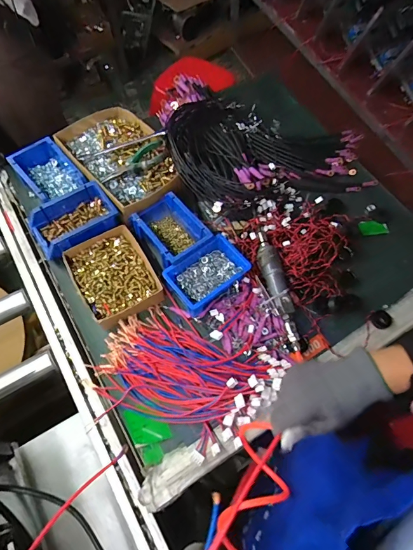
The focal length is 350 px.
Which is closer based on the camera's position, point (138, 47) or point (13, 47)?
point (13, 47)

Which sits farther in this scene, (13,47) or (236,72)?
(236,72)

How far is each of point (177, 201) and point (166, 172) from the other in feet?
0.329

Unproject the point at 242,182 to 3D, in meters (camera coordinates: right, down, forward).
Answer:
(0.080, -0.206, 0.791)

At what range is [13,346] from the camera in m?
0.874

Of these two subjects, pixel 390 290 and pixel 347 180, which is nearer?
pixel 390 290

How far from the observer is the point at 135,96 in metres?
2.101

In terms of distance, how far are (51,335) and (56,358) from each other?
4.6cm

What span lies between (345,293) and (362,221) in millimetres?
188

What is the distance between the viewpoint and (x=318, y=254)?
704 millimetres

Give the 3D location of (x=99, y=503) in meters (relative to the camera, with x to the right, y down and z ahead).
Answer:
(-0.168, 0.360, 0.559)

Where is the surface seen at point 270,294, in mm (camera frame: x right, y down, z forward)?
(123, 37, 677)

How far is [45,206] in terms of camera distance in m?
0.726

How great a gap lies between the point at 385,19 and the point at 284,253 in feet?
3.577

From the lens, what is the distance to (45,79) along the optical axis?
1058 millimetres

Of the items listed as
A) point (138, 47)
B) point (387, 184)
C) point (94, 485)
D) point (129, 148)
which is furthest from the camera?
point (138, 47)

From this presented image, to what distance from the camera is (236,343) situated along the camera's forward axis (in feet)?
2.150

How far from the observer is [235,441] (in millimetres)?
570

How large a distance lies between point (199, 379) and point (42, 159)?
595 millimetres

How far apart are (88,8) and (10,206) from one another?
1585 mm

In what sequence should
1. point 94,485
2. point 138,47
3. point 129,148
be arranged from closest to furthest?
point 94,485, point 129,148, point 138,47

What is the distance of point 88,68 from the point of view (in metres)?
1.924

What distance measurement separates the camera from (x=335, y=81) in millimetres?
1445
